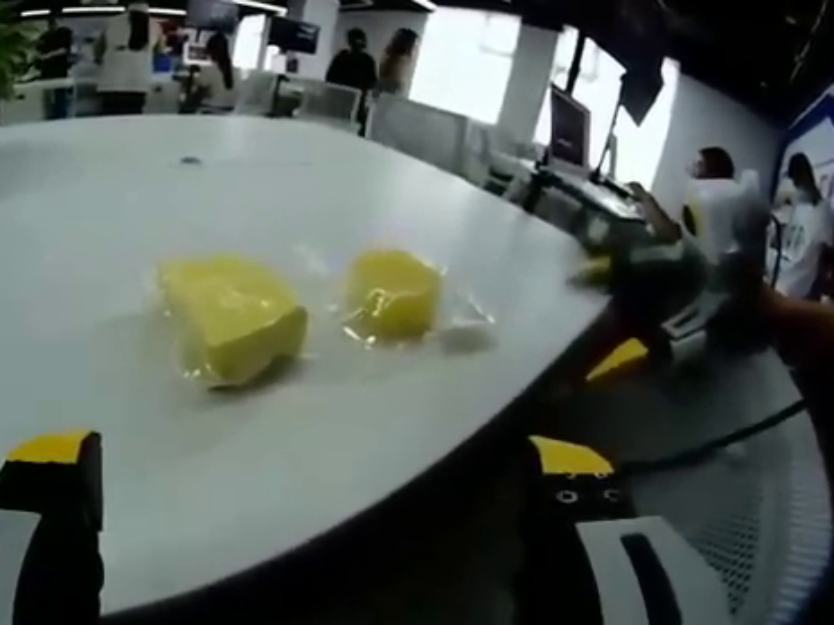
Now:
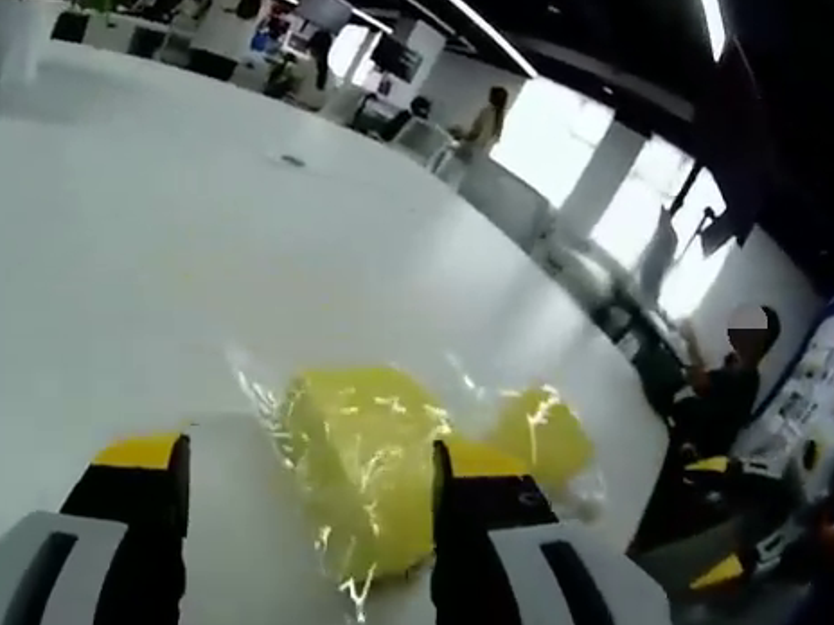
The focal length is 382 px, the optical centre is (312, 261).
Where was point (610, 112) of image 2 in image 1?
[516, 18]
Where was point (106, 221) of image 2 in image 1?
[57, 240]
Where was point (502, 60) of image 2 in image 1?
[399, 3]
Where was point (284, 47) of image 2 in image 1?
[186, 61]
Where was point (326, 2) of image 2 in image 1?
[210, 7]
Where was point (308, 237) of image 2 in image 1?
[202, 209]
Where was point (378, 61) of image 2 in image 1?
[278, 44]
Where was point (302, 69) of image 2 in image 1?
[207, 75]
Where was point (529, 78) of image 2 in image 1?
[430, 11]
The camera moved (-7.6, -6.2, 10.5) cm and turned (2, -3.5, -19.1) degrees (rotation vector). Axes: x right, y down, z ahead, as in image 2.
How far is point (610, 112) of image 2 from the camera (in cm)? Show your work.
Same point in image 1: (516, 18)
Lens distortion: too large to triangulate
Estimated depth ≈ 368.7 cm
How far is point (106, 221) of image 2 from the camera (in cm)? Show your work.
Same point in image 1: (57, 240)
Lens distortion: too large to triangulate
Estimated depth ≈ 23.1 cm
